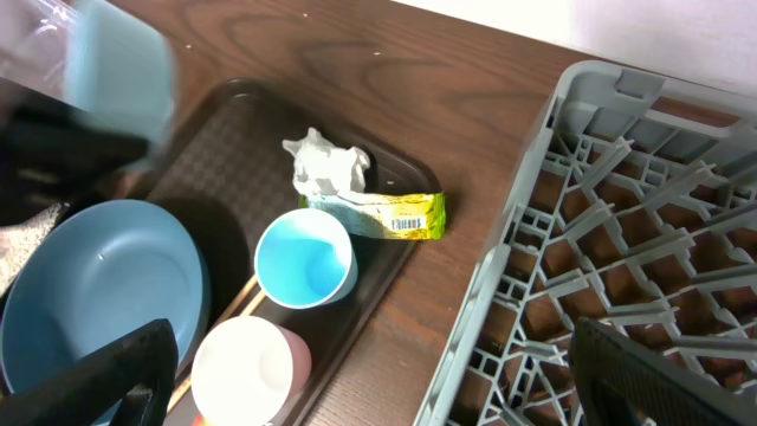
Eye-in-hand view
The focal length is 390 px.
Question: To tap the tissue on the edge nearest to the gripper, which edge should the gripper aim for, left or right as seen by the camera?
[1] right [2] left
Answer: [1] right

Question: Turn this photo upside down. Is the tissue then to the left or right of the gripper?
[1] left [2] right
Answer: [2] right

